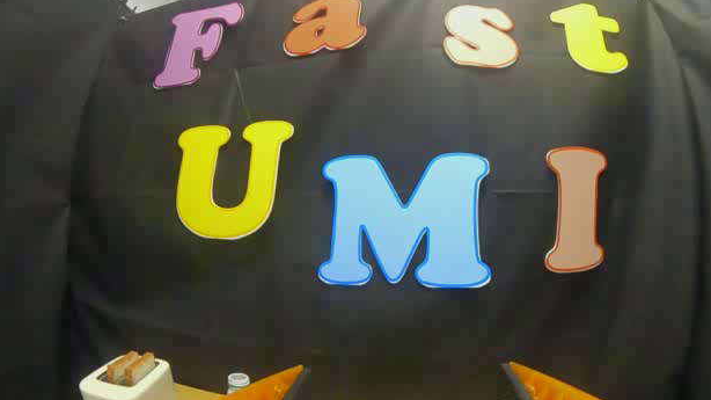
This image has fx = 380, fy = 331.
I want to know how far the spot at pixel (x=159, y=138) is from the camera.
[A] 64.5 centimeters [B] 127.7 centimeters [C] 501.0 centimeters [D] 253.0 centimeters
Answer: [A] 64.5 centimeters
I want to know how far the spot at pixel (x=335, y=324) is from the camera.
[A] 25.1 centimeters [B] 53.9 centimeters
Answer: [B] 53.9 centimeters
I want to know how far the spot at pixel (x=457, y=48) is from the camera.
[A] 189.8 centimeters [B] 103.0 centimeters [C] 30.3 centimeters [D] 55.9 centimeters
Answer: [D] 55.9 centimeters
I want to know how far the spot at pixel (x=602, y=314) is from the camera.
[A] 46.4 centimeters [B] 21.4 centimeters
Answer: [A] 46.4 centimeters
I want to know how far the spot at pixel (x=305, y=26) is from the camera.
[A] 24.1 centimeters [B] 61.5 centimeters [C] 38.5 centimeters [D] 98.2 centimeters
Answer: [B] 61.5 centimeters
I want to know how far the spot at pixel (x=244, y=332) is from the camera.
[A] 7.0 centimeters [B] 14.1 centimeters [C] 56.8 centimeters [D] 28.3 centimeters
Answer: [C] 56.8 centimeters
